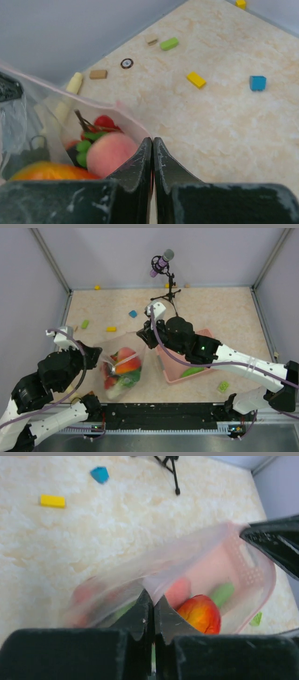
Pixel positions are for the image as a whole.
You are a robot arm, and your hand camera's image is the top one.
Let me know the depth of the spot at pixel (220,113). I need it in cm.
48.6 cm
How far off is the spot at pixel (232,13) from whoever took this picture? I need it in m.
0.636 m
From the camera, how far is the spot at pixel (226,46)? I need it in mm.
577 mm
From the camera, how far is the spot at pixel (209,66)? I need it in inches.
21.9 in
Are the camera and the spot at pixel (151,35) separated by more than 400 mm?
Yes
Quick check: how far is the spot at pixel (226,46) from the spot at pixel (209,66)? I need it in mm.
89 mm
